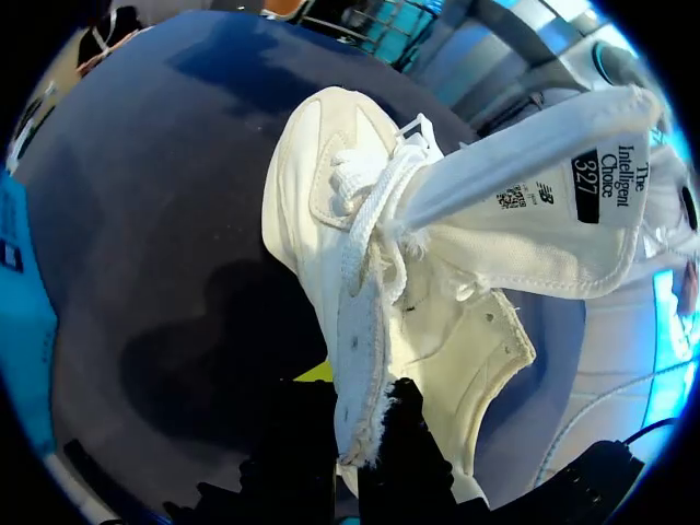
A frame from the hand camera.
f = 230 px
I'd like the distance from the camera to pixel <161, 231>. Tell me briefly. Its depth is about 16.2 centimetres.
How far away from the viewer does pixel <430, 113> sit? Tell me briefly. Approximately 31.1 centimetres.
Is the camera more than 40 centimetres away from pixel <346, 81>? Nope.
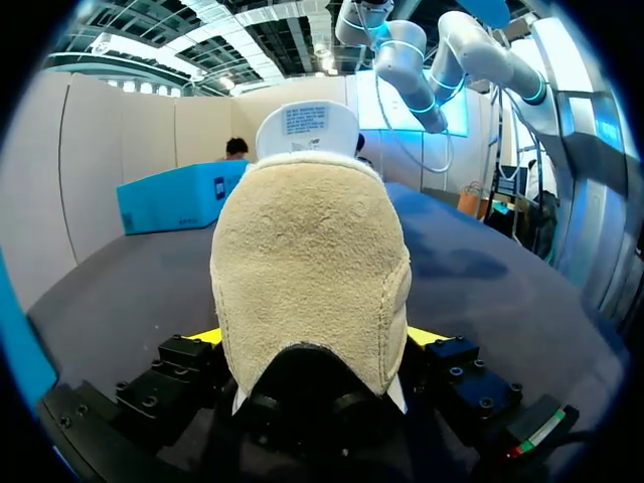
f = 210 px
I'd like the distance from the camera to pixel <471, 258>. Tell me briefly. Its depth is about 25.1 centimetres.
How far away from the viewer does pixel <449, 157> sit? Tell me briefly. Approximately 171.7 centimetres.
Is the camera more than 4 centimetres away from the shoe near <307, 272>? Yep.
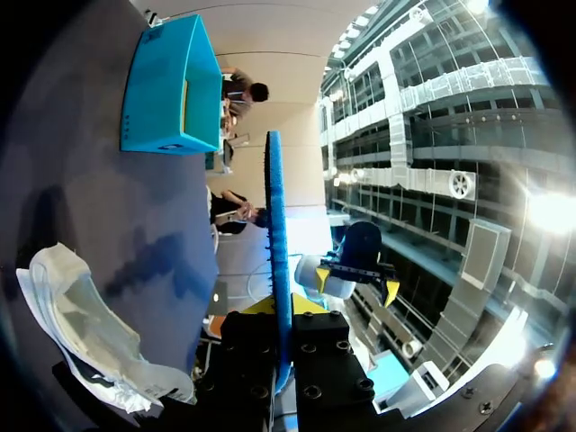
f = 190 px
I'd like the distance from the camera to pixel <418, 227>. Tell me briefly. Its depth is about 392.2 centimetres.
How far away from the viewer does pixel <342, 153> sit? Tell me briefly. Approximately 606.3 centimetres.
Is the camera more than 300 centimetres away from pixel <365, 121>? Yep.
